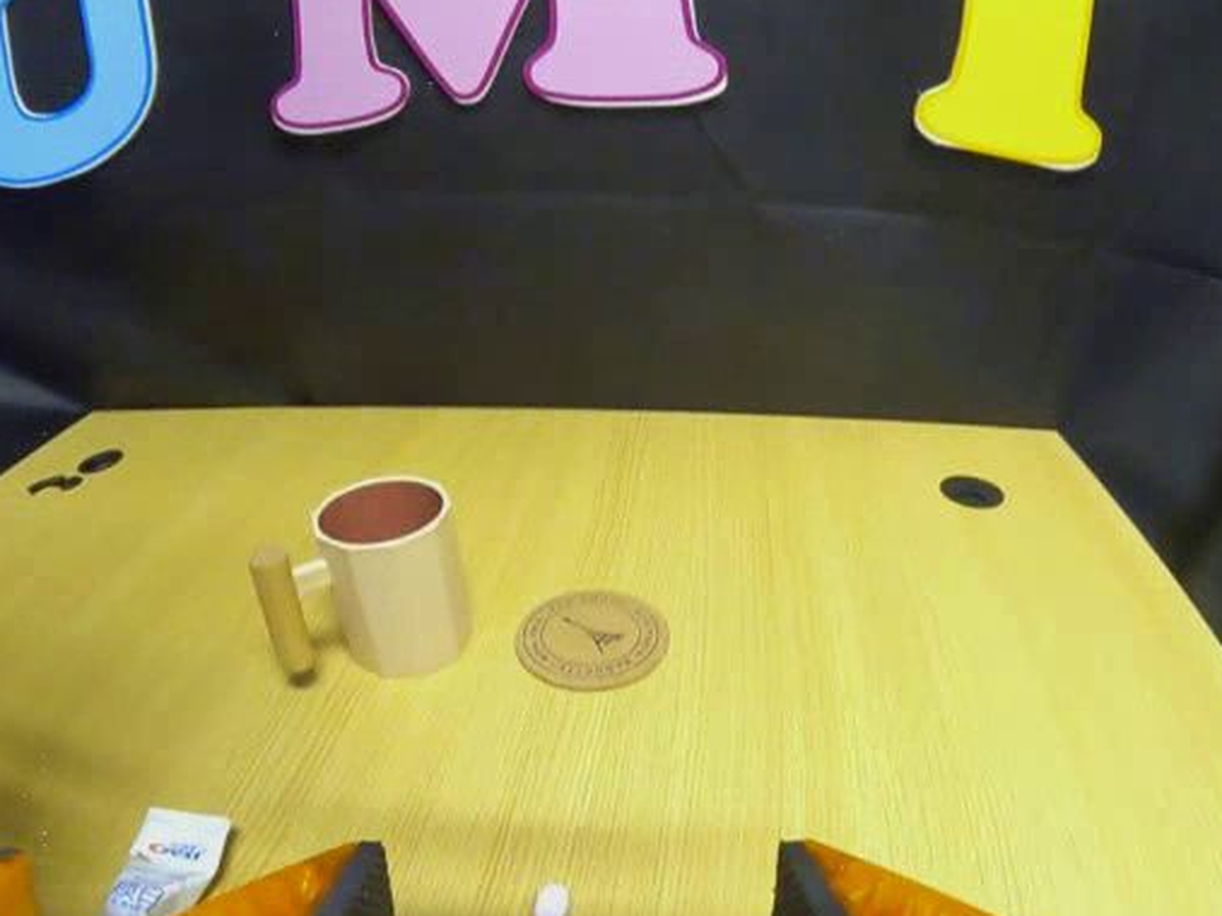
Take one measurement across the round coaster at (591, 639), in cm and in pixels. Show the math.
Actual size: about 8.3 cm
Edge pixels: (517, 639), (666, 639)
Size in pixels = 666 - 517 = 149 px
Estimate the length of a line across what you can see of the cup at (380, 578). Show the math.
Actual size: about 10.2 cm
Edge pixels: (259, 600), (461, 564)
Size in pixels = sqrt((461 - 259)^2 + (600 - 564)^2) = 205 px
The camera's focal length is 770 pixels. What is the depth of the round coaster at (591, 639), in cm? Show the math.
Depth = focal length * actual size / size in pixels = 770 * 8.3 / 149 = 42.9 cm
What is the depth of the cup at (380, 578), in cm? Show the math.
Depth = focal length * actual size / size in pixels = 770 * 10.2 / 205 = 38.3 cm
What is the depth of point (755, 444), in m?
0.64
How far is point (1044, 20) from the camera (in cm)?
38.5
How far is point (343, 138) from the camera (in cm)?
55.3
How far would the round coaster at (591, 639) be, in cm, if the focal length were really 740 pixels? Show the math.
Depth = focal length * actual size / size in pixels = 740 * 8.3 / 149 = 41.2 cm
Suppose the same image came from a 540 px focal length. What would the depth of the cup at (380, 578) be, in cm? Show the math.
Depth = focal length * actual size / size in pixels = 540 * 10.2 / 205 = 26.9 cm
